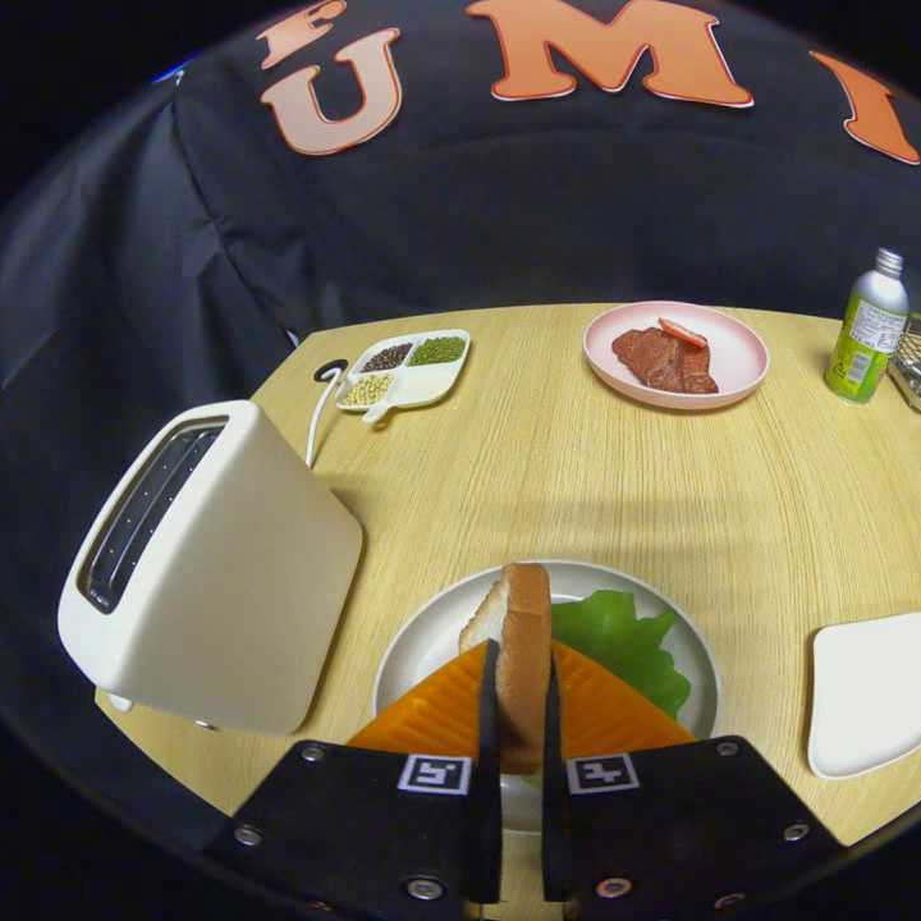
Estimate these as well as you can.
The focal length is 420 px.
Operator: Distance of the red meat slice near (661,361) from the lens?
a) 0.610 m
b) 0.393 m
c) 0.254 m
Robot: b
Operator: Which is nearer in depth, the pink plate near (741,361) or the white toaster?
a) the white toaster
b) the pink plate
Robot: a
